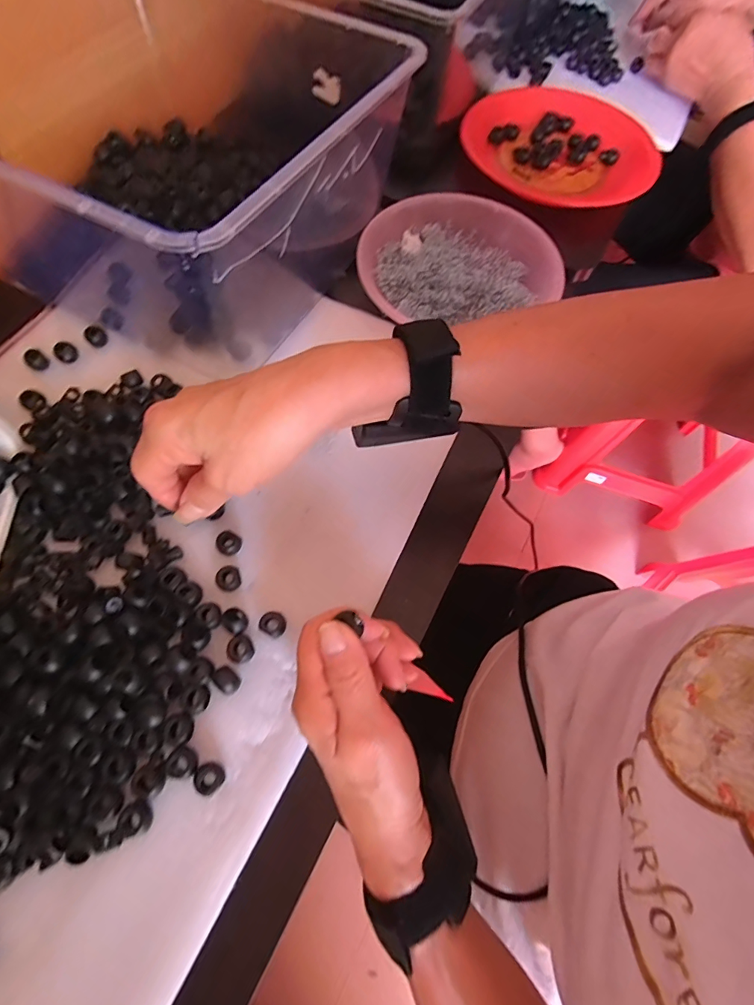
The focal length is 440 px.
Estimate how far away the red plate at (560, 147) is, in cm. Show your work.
Edge pixels: (460, 126), (659, 175)
Real size ≈ 25.0 cm
Size in the image = sqrt((659 - 460)^2 + (175 - 126)^2) = 205 px
Distance = focal length * real size / size in the image = 440 * 25.0 / 205 = 53.7 cm
